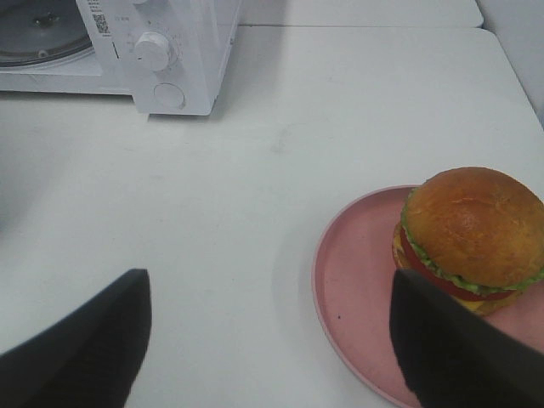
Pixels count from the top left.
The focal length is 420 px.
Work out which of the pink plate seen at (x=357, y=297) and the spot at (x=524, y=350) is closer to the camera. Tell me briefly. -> I'd say the spot at (x=524, y=350).
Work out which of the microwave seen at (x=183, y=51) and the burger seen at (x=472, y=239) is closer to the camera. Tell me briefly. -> I'd say the burger.
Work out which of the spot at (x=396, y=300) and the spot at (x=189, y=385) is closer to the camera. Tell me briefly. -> I'd say the spot at (x=396, y=300).
